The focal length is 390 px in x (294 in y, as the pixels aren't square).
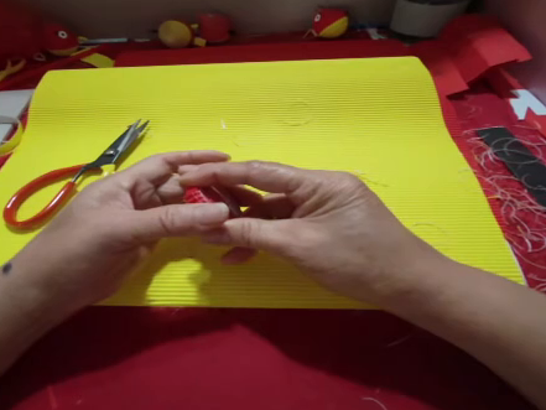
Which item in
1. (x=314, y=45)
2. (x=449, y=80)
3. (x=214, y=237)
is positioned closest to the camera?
(x=214, y=237)

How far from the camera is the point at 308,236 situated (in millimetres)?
178

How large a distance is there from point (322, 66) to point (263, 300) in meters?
0.30

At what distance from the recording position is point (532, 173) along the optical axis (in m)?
0.32

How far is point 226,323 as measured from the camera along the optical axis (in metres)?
0.24

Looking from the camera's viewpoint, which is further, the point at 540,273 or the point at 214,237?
the point at 540,273

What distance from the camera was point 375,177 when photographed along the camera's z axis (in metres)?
0.31

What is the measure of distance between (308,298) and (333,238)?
6.8 cm

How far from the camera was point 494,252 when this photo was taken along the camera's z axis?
268 mm

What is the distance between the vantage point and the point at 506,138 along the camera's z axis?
34.6 cm

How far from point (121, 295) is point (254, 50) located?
0.42m

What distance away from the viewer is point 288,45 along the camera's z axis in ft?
1.60

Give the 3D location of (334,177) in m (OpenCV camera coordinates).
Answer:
(0.027, -0.017, 0.183)

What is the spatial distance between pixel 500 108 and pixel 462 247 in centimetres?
21.0

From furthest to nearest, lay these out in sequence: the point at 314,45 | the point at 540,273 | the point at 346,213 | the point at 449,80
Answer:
the point at 314,45 → the point at 449,80 → the point at 540,273 → the point at 346,213

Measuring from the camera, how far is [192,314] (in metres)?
0.24

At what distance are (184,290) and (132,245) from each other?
8.2 centimetres

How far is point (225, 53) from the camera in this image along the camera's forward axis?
1.562 ft

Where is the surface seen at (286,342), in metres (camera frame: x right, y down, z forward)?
(0.006, 0.102, 0.229)

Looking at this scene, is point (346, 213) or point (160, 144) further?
point (160, 144)

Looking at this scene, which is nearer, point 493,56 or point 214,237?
point 214,237

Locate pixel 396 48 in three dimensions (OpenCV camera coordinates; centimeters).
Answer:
(14.4, -24.5, 46.2)

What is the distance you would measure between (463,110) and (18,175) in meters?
0.41
